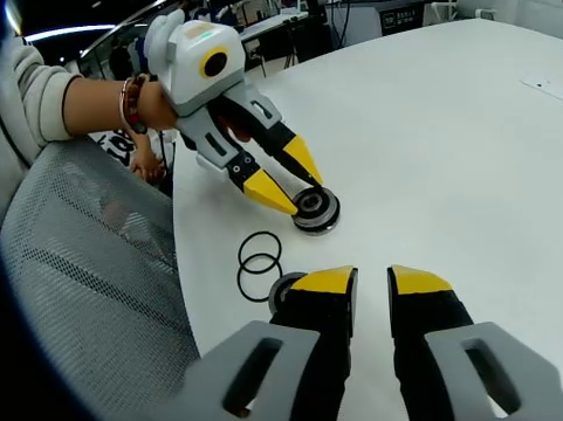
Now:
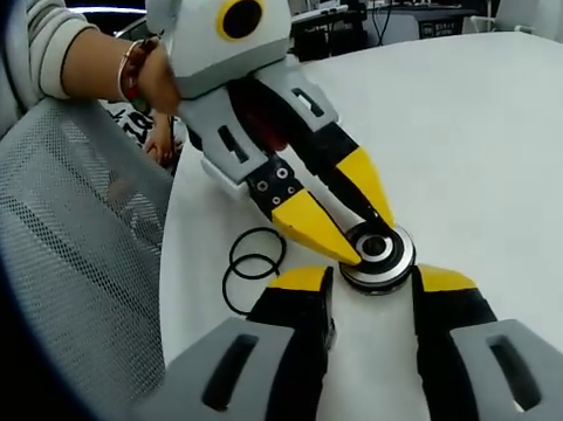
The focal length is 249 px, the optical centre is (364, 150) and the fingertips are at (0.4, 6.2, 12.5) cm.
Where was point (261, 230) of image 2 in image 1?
[260, 233]
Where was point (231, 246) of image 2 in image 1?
[238, 248]
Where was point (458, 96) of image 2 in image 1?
[412, 96]
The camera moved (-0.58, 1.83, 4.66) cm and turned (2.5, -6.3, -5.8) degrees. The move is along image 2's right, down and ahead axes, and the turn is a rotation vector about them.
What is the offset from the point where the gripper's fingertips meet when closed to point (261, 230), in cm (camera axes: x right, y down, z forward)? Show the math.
Same point in image 1: (260, 233)
Lens distortion: too large to triangulate
Depth ≈ 16.8 cm
Right of the camera ≈ -7.7 cm
Down from the camera ≈ 6.1 cm
From the fingertips = (right, down, depth) − fingertips = (-7.7, 6.1, 16.8) − (0.4, 6.2, 12.5) = (-8.1, -0.1, 4.3) cm
Between the fingers? no
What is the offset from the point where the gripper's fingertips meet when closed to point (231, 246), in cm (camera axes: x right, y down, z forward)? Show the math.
Same point in image 1: (238, 248)
Lens distortion: too large to triangulate
Depth ≈ 15.6 cm
Right of the camera ≈ -10.0 cm
Down from the camera ≈ 7.2 cm
From the fingertips = (right, down, depth) − fingertips = (-10.0, 7.2, 15.6) − (0.4, 6.2, 12.5) = (-10.4, 1.0, 3.1) cm
Between the fingers? no
